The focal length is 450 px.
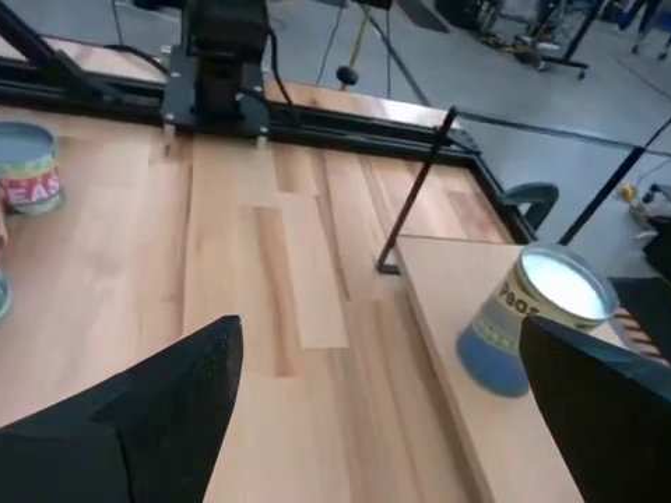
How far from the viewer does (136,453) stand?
0.063m

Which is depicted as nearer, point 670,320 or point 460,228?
point 460,228

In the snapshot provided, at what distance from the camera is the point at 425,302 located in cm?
38.3

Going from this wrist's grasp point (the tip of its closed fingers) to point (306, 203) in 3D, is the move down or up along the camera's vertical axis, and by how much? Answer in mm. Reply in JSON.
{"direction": "up", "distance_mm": 73}

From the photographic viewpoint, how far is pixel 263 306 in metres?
0.394

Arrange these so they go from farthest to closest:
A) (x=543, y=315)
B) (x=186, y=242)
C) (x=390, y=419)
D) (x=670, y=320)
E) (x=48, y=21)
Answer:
(x=48, y=21) → (x=670, y=320) → (x=186, y=242) → (x=390, y=419) → (x=543, y=315)

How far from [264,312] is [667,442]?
13.54 inches

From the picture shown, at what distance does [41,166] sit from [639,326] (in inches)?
82.42

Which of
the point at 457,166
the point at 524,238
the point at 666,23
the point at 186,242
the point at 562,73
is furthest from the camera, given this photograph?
the point at 666,23

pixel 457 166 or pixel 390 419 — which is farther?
pixel 457 166

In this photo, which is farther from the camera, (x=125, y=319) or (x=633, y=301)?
(x=633, y=301)

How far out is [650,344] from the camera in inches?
68.41

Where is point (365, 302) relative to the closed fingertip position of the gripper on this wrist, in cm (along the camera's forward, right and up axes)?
(31.9, 1.6, -2.9)

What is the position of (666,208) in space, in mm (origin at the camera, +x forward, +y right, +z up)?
(2520, 1887, 243)

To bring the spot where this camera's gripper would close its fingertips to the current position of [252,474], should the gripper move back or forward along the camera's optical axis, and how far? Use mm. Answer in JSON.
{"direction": "forward", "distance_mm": 185}

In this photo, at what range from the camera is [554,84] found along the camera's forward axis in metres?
3.826

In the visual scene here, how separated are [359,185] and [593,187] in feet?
8.522

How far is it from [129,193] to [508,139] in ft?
9.136

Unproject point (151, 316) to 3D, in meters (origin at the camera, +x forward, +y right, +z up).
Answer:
(0.360, -0.145, -0.051)

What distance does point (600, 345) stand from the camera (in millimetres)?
84

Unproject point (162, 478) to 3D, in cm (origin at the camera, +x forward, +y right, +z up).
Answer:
(7.0, -2.7, -3.5)

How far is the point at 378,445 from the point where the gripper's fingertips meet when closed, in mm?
254

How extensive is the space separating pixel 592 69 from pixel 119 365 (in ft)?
17.472

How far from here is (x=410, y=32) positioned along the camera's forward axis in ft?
12.613

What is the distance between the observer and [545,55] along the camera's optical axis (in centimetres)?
401.4

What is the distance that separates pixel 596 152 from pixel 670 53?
332.5cm

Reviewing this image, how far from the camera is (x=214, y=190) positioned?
48.8 centimetres
